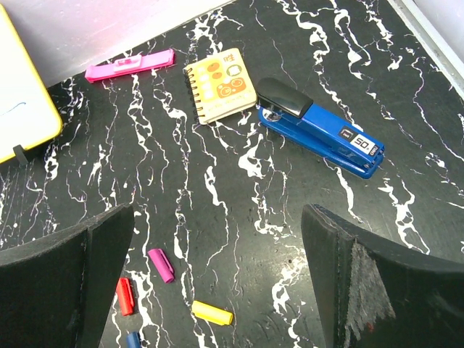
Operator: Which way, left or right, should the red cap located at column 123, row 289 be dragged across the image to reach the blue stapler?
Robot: Right
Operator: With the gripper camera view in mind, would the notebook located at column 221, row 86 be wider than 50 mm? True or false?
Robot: True
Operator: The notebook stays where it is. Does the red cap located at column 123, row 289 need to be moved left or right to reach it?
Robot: Right
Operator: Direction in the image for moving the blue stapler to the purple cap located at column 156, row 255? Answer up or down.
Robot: Down
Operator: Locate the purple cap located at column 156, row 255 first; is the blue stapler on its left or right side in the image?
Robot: Right
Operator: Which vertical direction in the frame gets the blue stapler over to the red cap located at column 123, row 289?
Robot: Down
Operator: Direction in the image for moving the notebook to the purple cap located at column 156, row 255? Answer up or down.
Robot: Down
